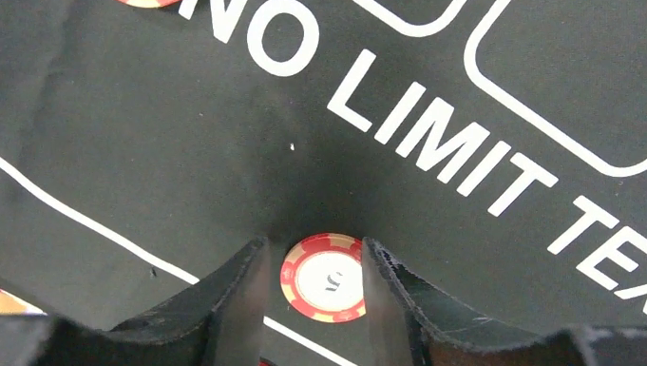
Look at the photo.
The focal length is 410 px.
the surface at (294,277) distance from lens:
0.159 metres.
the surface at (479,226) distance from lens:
0.145 metres.
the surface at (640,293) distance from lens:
0.149 metres.
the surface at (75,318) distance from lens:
0.191 metres.
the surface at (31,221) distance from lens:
0.169 metres.
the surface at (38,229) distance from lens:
0.170 metres.
